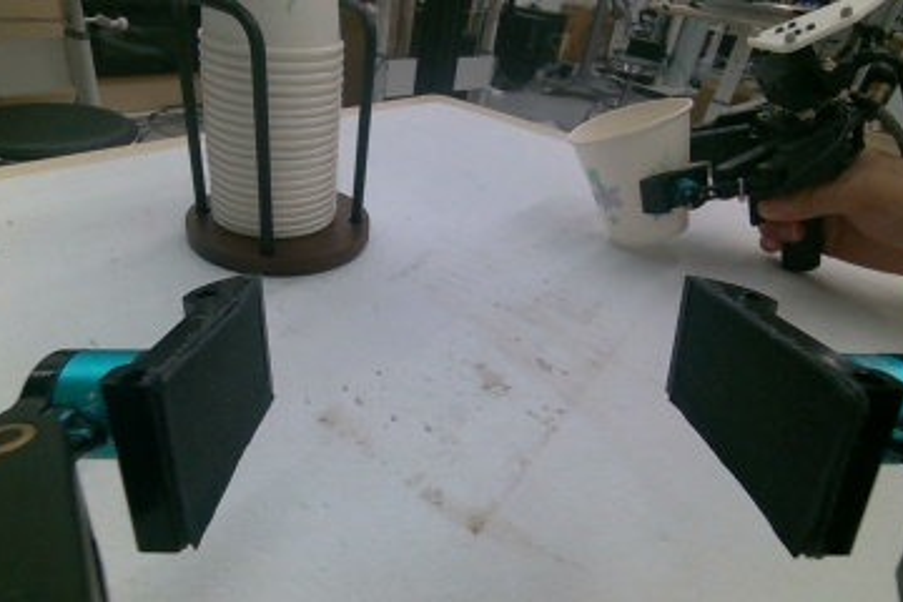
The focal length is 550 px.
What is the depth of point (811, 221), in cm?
36.0
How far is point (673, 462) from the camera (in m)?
0.217
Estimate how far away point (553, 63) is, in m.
3.700
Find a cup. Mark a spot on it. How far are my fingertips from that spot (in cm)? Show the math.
Where the fingertips would meet: pixel (468, 337), depth ≈ 11.4 cm
Cup: pixel (630, 144), depth ≈ 33.7 cm
Ahead = object depth − fingertip depth = 33.7 − 11.4 = 22.3 cm
Right of the fingertips ≈ 12.0 cm
Down from the fingertips ≈ -10.5 cm
Total distance = √(ahead² + right² + down²) = √(22.3² + 12.0² + (-10.5)²) = 27.4 cm
